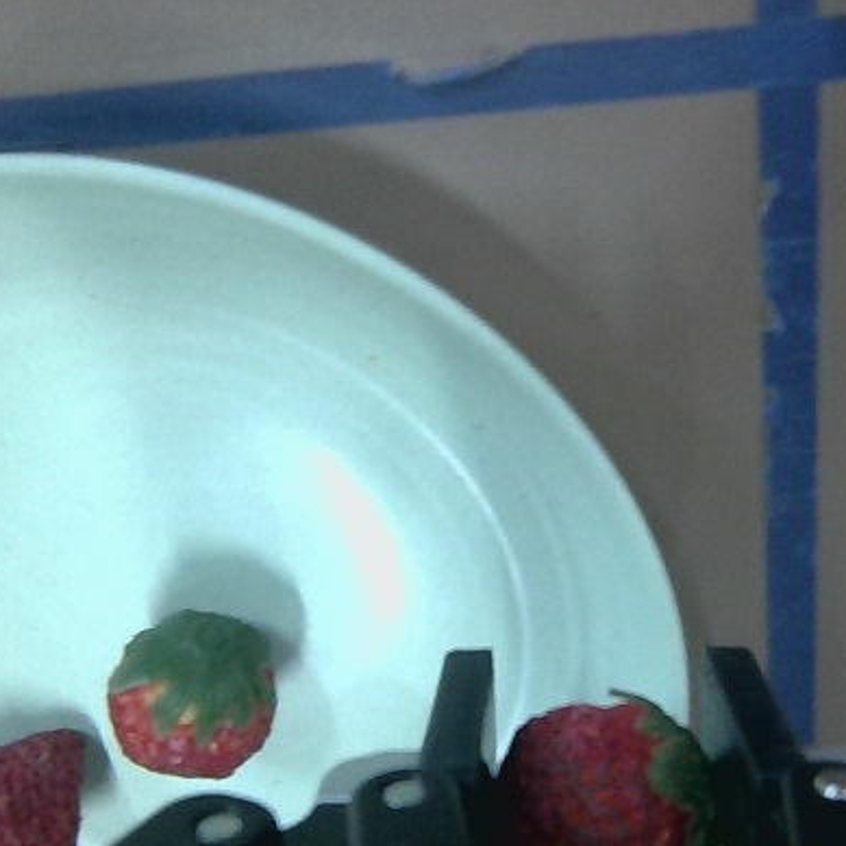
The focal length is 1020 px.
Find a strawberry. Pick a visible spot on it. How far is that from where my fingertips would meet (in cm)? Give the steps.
Where the fingertips would meet: pixel (600, 710), depth ~ 15.9 cm
Strawberry: pixel (192, 701), depth ~ 19.9 cm
Ahead = object depth - fingertip depth = 19.9 - 15.9 = 4.0 cm
Right of the fingertips ~ -7.7 cm
Down from the fingertips ~ 0.8 cm
Straight-line distance = sqrt(ahead**2 + right**2 + down**2) = sqrt(4.0**2 + (-7.7)**2 + 0.8**2) = 8.7 cm
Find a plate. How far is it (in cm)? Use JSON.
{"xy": [125, 392], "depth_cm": 19.8}
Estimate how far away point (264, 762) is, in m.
0.234
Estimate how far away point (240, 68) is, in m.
0.175
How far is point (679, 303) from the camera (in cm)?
18.8
